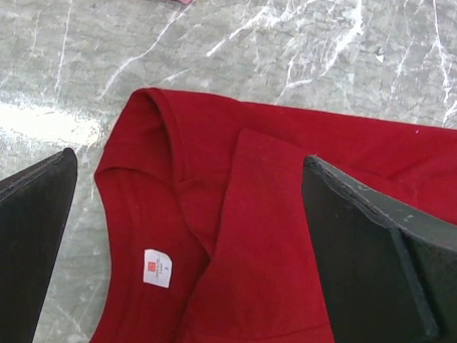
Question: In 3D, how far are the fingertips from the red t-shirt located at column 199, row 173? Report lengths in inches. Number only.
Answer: 7.3

